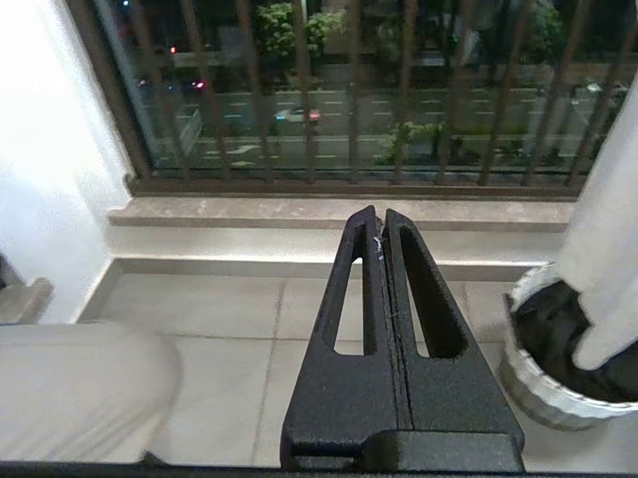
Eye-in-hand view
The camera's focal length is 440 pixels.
camera-to-point (106, 423) distance ... 0.5 metres
true distance point (267, 223) to point (141, 97) ... 0.5 metres
point (347, 335) camera distance ... 1.3 metres
point (78, 301) depth ... 1.3 metres
point (43, 338) camera depth ... 0.5 metres
distance between point (347, 335) and point (78, 301) ... 0.8 metres
